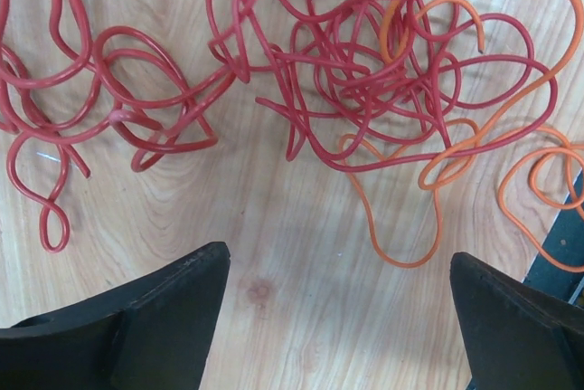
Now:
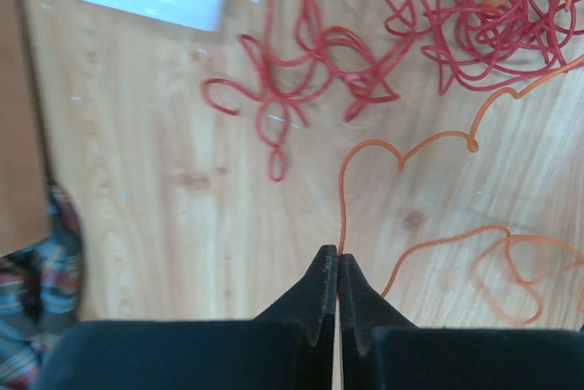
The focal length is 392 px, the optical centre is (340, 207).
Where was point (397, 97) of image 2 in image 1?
[223, 137]
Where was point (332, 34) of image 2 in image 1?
[121, 40]
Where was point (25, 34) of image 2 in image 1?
out of view
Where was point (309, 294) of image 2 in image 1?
on the gripper
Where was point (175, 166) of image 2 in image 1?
out of view
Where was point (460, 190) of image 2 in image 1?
[316, 252]
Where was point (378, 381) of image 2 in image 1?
on the gripper
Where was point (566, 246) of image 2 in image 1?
[441, 312]
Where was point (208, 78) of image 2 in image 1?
out of view
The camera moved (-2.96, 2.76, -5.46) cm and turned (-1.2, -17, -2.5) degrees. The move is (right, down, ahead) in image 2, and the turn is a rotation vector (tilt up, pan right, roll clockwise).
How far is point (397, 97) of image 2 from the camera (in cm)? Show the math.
Same point in image 1: (223, 137)
Lens distortion: small
Corrected for the turn = (223, 137) rotated by (1.2, 17, 2.5) degrees = (346, 129)
Parallax in x = 346 − 397 = -51 px
Pixels from centre = 346 − 340 = 6 px
Depth = (focal length × move right − pixels from centre × move ahead) / parallax = (392 × (-2.96) − 6 × (-5.46)) / (-51) = (-1160.32 − (-32.76)) / (-51) = -1127.56 / (-51) = 22.1 cm
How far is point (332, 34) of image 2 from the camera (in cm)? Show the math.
Same point in image 1: (121, 40)
Lens distortion: small
Corrected for the turn = (121, 40) rotated by (1.2, 17, 2.5) degrees = (261, 42)
Parallax in x = 261 − 332 = -71 px
Pixels from centre = 261 − 340 = -79 px
Depth = (focal length × move right − pixels from centre × move ahead) / parallax = (392 × (-2.96) − (-79) × (-5.46)) / (-71) = (-1160.32 − 431.34) / (-71) = -1591.66 / (-71) = 22.4 cm
